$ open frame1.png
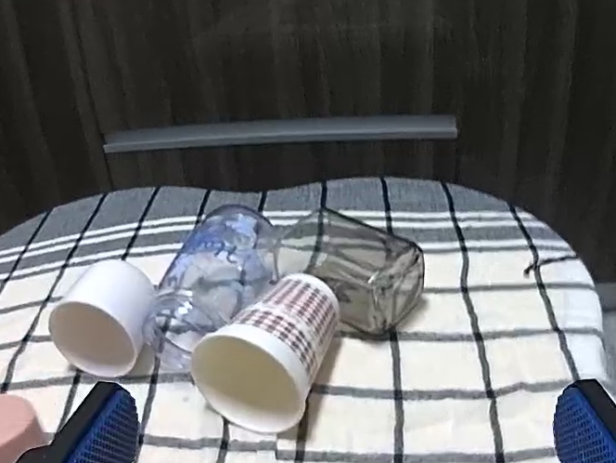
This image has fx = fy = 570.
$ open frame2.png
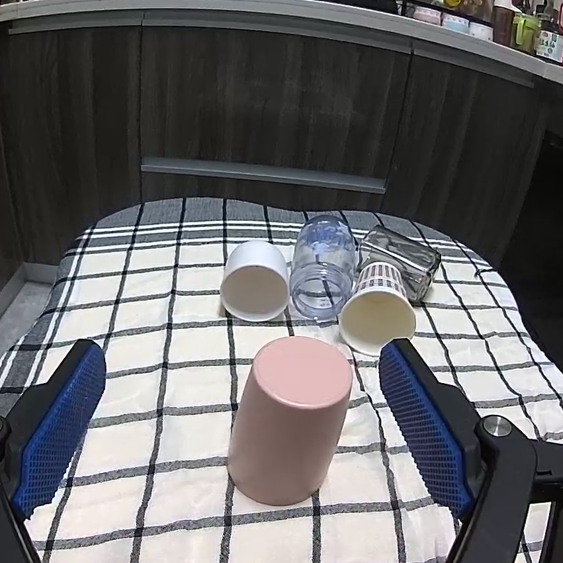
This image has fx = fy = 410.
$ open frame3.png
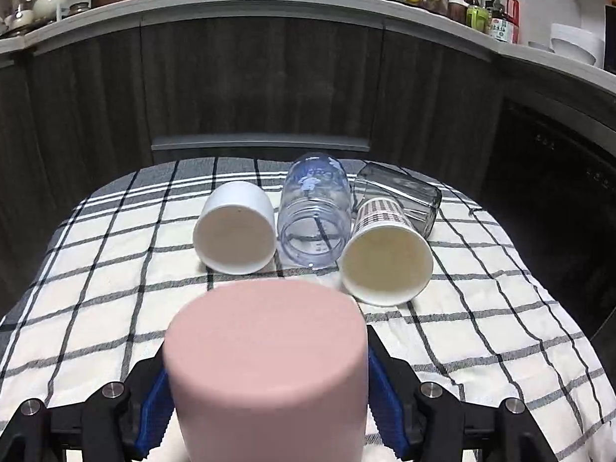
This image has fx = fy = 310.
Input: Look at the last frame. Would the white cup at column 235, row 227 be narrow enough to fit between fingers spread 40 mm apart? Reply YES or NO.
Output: NO
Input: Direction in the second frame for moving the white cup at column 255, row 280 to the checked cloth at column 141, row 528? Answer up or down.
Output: Down
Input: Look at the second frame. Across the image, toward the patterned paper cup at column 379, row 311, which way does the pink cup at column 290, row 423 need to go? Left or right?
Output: Right
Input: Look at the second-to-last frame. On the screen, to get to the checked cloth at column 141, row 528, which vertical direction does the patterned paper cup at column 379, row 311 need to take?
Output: Down
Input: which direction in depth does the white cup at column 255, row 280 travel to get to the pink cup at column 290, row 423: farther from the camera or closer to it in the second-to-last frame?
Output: Closer
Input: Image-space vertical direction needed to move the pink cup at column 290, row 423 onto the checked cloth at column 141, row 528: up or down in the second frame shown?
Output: Down
